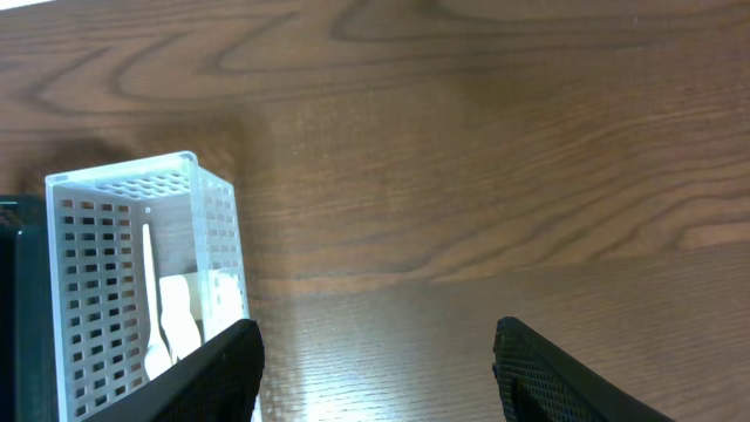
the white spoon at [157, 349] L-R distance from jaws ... left: 201 mm
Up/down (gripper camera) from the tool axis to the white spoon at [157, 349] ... down
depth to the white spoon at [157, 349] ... 353 mm
